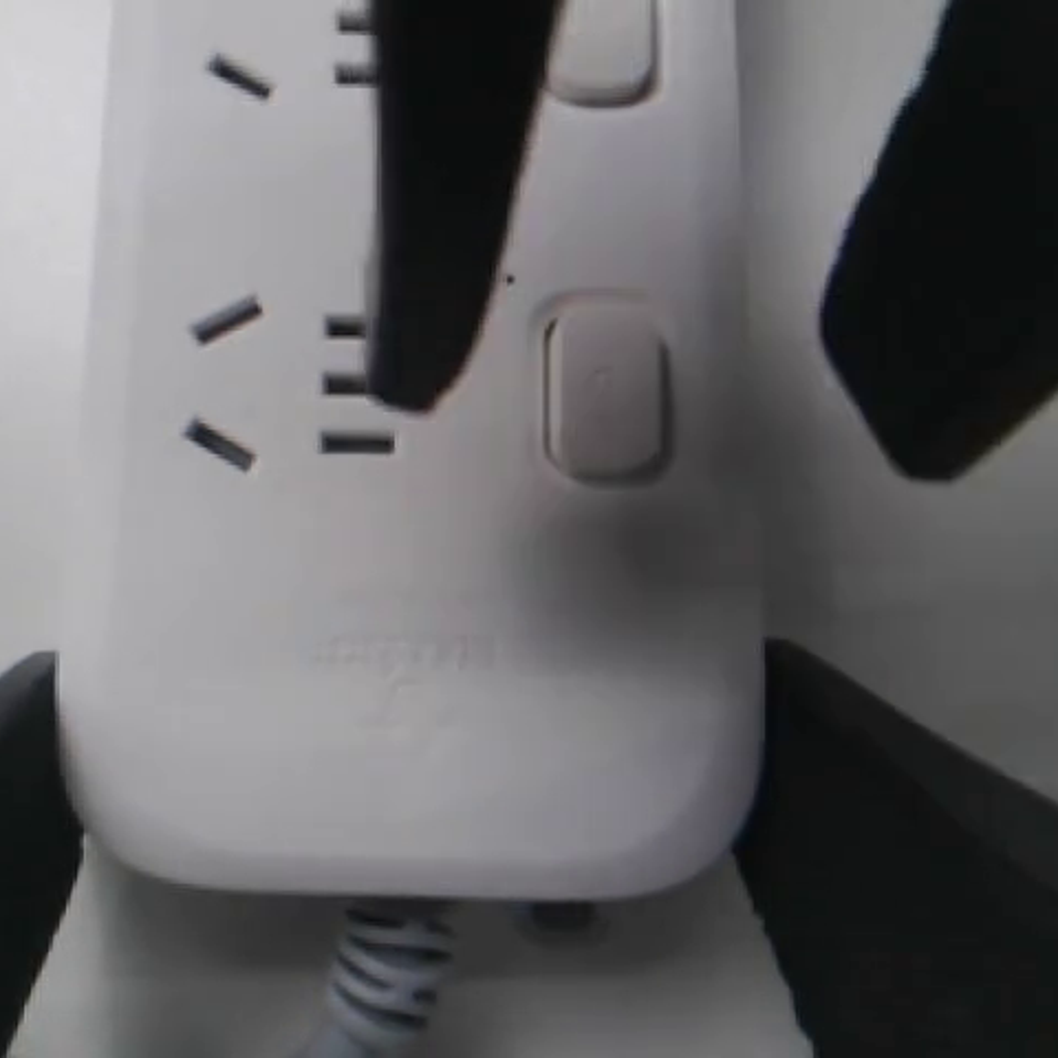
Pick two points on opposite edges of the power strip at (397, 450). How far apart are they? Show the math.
Real span ≈ 6.6 cm
Opposite edges: (87, 450), (737, 450)
Apparent span = 737 - 87 = 650 px
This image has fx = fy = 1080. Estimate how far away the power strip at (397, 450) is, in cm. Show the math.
Depth = focal length * real span / apparent span = 1080 * 6.6 / 650 = 11.0 cm
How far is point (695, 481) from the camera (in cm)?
10.9
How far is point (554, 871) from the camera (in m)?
0.101
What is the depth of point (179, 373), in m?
0.111
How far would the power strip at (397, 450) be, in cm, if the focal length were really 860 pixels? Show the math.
Depth = focal length * real span / apparent span = 860 * 6.6 / 650 = 8.7 cm
